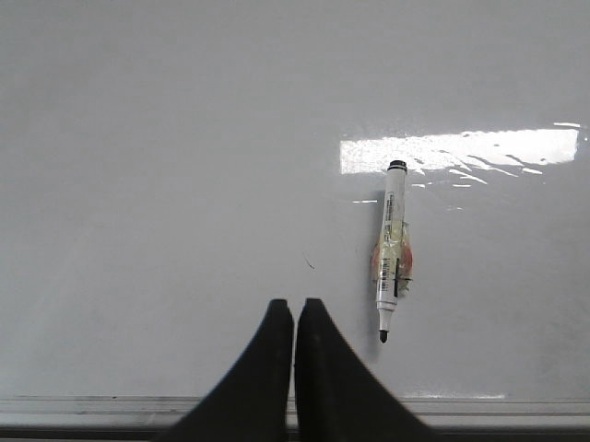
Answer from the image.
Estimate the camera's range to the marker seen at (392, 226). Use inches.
13.3 inches, roughly.
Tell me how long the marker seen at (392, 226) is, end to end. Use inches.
It's about 5.5 inches long.
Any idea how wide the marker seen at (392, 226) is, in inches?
Around 0.6 inches, I'd say.
